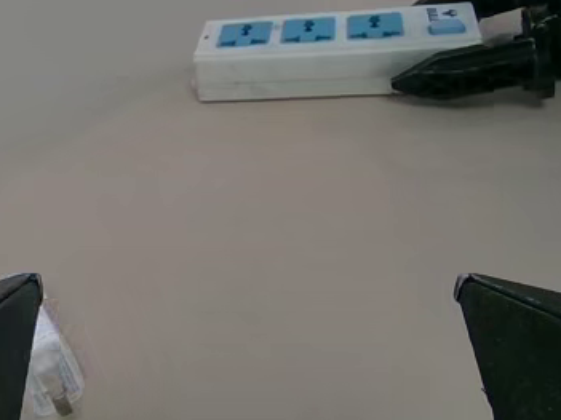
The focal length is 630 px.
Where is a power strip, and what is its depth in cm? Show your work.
Position in the image: (317, 55)
Edge pixels: (195, 63), (470, 45)
Size in the image = sqrt((470 - 195)**2 + (63 - 45)**2) = 276 px
Actual size ~ 16.5 cm
Distance from the camera = focal length * actual size / size in the image = 630 * 16.5 / 276 = 37.7 cm
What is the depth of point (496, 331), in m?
0.091
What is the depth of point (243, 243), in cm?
32.0
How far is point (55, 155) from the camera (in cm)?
40.9
